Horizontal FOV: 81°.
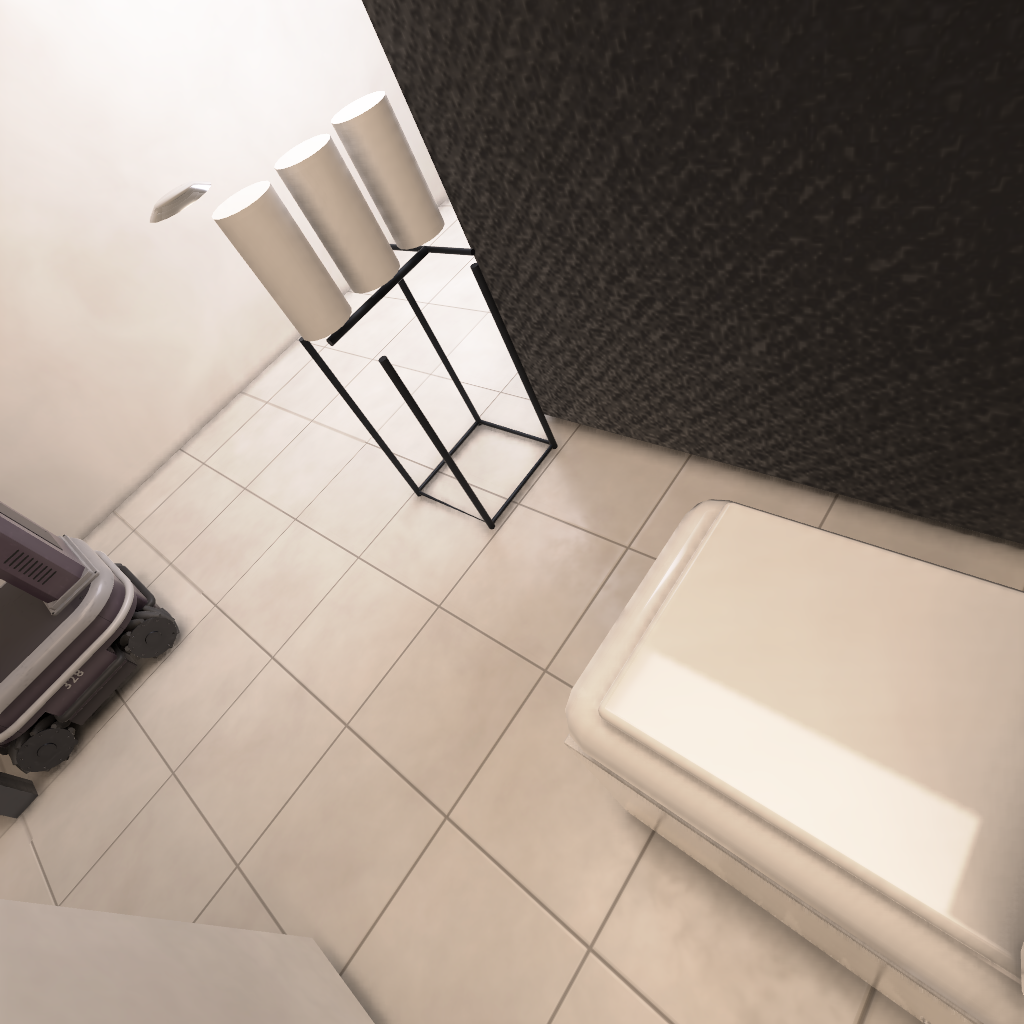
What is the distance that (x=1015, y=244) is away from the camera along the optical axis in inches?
25.08

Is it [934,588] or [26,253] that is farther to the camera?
[26,253]

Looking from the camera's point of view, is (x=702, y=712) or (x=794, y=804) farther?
(x=702, y=712)

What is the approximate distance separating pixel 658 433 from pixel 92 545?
1839mm

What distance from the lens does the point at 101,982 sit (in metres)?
0.563

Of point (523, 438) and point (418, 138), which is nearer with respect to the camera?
point (523, 438)

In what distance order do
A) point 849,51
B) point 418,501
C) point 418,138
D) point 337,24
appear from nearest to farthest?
point 849,51
point 418,501
point 337,24
point 418,138

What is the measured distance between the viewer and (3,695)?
127.0 cm

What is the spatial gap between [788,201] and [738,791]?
684mm

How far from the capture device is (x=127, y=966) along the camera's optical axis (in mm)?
604

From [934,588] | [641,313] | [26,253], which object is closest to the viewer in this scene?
[934,588]

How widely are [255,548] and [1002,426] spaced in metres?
1.618

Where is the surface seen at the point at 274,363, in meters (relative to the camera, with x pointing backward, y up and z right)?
(-2.286, 0.567, -0.906)

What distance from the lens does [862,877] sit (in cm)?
43.8

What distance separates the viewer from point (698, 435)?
1.213 m

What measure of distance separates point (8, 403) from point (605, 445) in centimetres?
173.4

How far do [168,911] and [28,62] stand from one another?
206.6cm

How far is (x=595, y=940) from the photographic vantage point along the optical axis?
84.4 cm

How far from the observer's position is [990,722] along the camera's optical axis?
1.515 ft

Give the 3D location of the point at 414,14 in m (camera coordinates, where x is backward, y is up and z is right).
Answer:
(-0.857, 0.712, -0.139)

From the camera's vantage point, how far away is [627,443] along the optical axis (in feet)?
4.561

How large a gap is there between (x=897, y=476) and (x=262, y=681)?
1.325 meters

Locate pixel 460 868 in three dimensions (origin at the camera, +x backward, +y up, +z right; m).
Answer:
(-0.964, -0.574, -0.083)
